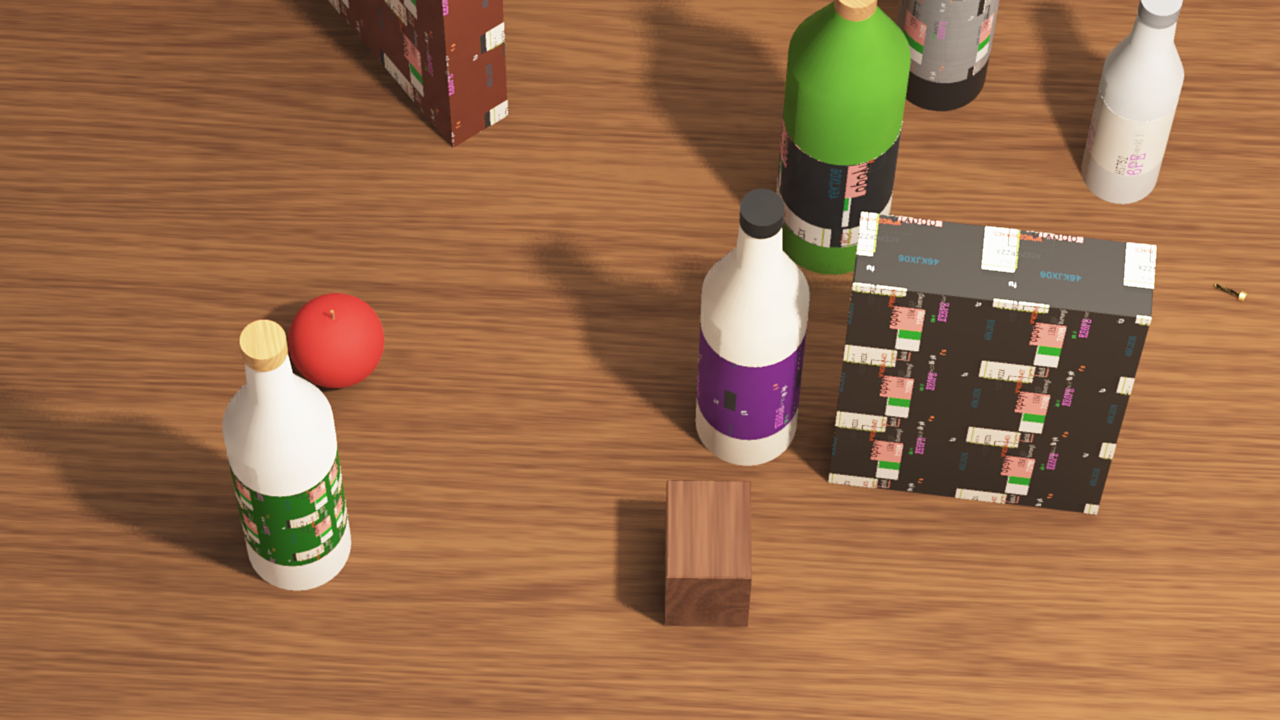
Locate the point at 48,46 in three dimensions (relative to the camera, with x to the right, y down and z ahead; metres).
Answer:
(-0.473, -0.251, 2.685)

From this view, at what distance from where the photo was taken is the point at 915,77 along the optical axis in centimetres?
263.3

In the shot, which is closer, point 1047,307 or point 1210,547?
point 1047,307

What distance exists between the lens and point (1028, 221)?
2.611 meters

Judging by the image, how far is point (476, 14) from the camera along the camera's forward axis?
2512mm

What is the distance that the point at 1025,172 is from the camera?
2.633 metres

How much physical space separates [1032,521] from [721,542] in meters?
0.254

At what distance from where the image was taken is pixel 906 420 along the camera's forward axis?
2398mm

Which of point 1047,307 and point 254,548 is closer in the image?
point 1047,307

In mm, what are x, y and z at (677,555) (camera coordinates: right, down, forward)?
(27, 138, 2374)

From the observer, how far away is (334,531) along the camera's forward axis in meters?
2.402

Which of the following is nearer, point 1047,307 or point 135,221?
point 1047,307

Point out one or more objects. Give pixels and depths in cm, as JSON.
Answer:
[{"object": "block", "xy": [708, 553], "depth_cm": 237.5}]

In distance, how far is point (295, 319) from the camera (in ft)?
8.207

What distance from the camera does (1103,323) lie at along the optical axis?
224.8 cm

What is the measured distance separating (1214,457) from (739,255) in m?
0.442

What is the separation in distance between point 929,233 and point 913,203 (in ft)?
1.166

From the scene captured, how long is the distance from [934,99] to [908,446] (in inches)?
13.65
